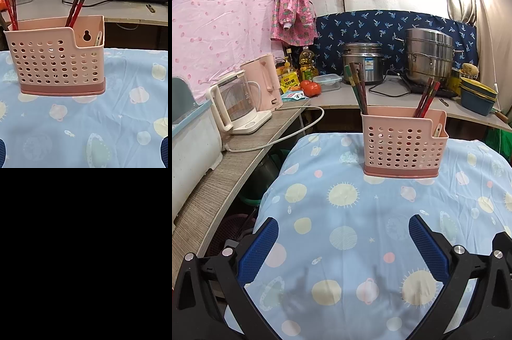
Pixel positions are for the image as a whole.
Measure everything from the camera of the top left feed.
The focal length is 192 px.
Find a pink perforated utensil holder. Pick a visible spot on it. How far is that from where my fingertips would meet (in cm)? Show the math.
Where the fingertips would meet: at (84, 139), depth: about 12.9 cm
Pink perforated utensil holder: at (56, 61), depth: about 34.8 cm
Forward = object depth - fingertip depth = 34.8 - 12.9 = 21.9 cm
Right of the fingertips: about -5.1 cm
Down from the fingertips: about -8.3 cm
Total distance = sqrt(forward^2 + right^2 + down^2) = sqrt(21.9^2 + (-5.1)^2 + (-8.3)^2) = 24.0 cm
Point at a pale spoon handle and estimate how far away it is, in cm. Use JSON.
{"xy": [98, 38], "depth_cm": 36.9}
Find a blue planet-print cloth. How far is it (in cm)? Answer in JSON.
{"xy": [113, 125], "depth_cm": 32.4}
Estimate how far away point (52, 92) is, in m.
0.395
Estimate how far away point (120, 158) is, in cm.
27.8
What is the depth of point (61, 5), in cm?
76.4
